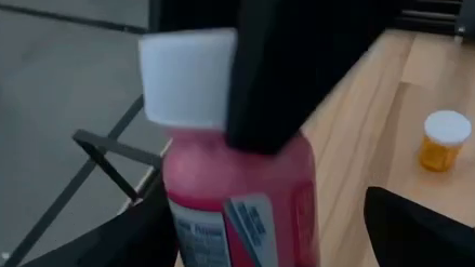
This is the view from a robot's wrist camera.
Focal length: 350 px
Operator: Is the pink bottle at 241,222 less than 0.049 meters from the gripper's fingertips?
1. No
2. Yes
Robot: 2
